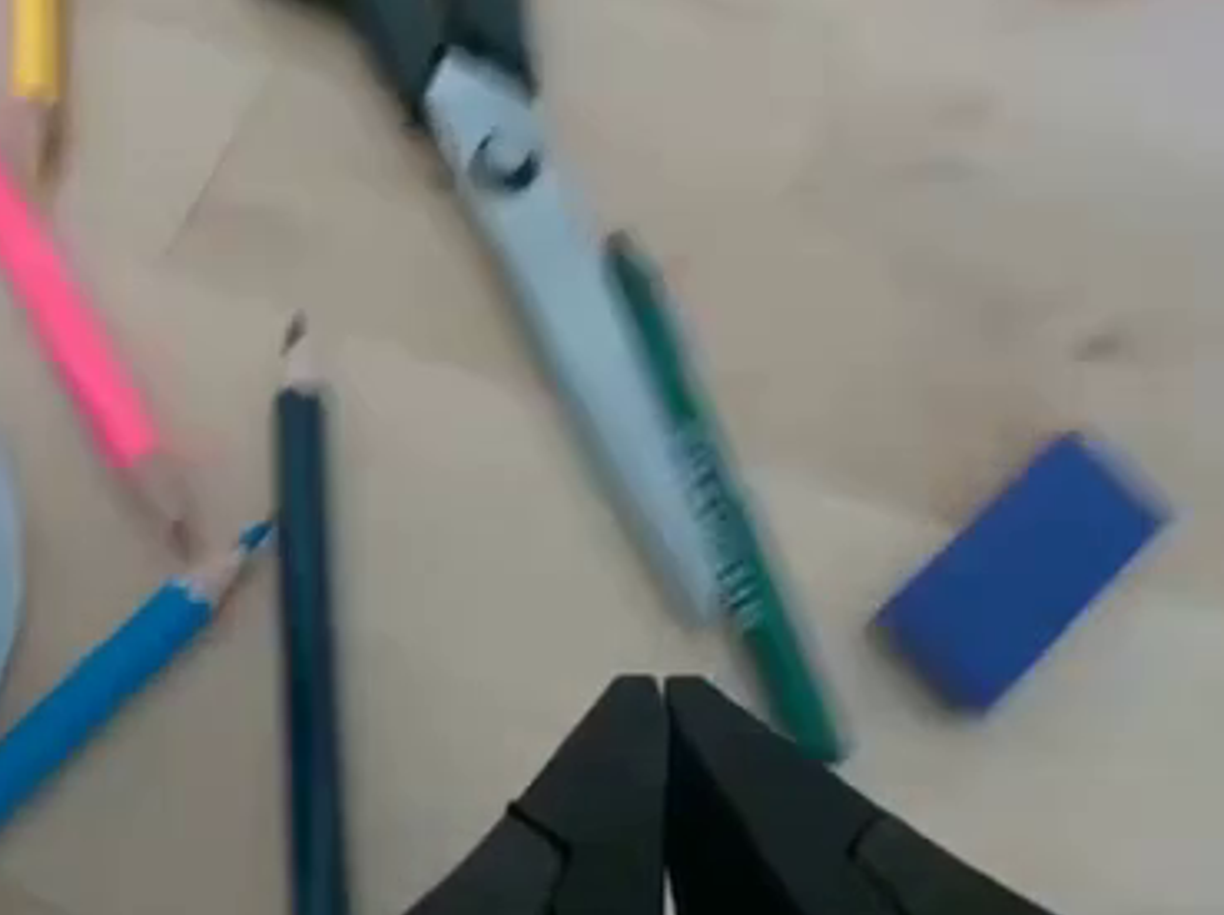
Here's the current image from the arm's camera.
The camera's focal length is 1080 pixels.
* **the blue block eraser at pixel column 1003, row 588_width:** 19 millimetres
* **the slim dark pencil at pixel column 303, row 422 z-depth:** 158 millimetres
